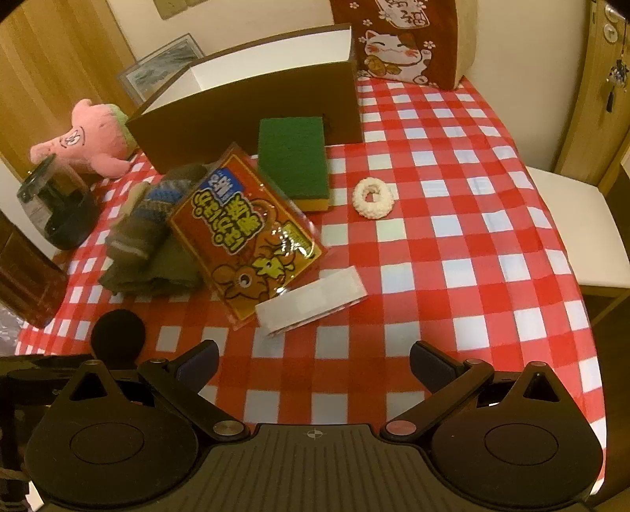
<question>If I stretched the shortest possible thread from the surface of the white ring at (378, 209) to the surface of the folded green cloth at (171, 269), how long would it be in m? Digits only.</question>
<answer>0.167</answer>
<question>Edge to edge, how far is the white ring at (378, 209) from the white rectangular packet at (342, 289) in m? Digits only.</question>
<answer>0.067</answer>
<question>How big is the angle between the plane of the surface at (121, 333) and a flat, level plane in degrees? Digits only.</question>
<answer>2</answer>
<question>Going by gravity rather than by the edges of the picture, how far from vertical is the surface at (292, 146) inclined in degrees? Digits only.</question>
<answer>69</answer>
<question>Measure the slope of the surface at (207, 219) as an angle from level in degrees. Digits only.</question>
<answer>29</answer>
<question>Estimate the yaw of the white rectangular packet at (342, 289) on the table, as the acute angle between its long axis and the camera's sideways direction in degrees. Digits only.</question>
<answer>17</answer>
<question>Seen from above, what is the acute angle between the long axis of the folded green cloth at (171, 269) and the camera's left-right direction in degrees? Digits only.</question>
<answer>1</answer>
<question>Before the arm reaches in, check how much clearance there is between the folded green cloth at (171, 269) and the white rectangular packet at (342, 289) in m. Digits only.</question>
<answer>0.072</answer>
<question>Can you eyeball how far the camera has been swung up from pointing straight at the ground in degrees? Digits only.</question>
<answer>37</answer>
